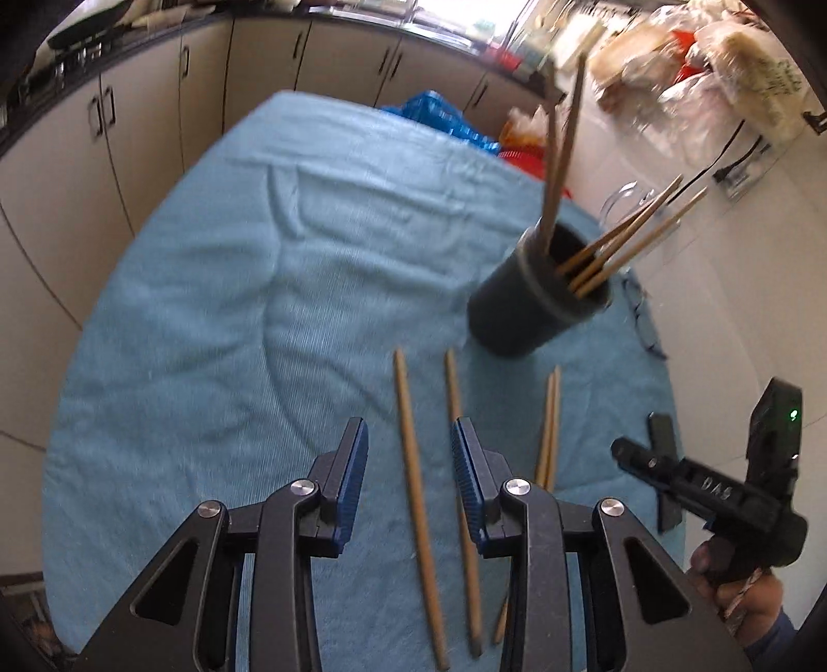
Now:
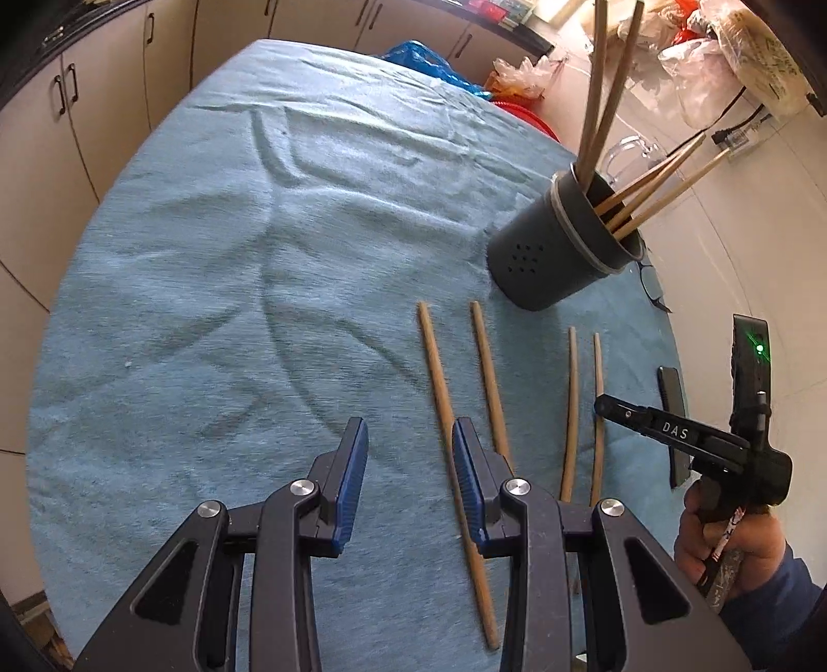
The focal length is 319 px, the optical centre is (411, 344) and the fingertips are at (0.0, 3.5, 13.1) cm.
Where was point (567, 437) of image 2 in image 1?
[535, 476]
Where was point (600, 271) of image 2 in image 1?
[565, 323]
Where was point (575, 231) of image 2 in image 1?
[539, 286]
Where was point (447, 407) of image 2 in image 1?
[412, 441]
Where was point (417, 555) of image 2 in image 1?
[373, 566]
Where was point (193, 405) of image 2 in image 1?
[198, 414]
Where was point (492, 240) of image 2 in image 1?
[474, 292]
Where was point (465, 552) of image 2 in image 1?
[420, 571]
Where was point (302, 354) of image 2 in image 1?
[291, 384]
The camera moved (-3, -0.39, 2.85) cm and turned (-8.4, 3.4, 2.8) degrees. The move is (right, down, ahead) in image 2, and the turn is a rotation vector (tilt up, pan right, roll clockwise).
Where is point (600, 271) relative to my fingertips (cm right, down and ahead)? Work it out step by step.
Match in image 1: (565, 323)
Lens distortion: too large to triangulate
Depth by eye ≈ 17.8 cm
Right of the camera ≈ 12.4 cm
Down from the camera ≈ -4.8 cm
From the fingertips = (right, down, depth) − fingertips = (12.4, -4.8, 17.8) − (0.0, 3.5, 13.1) = (12.4, -8.3, 4.7) cm
Between the fingers? no
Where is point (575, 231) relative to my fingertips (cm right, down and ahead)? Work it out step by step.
Match in image 1: (539, 286)
Lens distortion: too large to triangulate
Depth by eye ≈ 16.5 cm
Right of the camera ≈ 9.9 cm
Down from the camera ≈ -6.8 cm
From the fingertips = (right, down, depth) − fingertips = (9.9, -6.8, 16.5) − (0.0, 3.5, 13.1) = (9.9, -10.3, 3.4) cm
Between the fingers? no
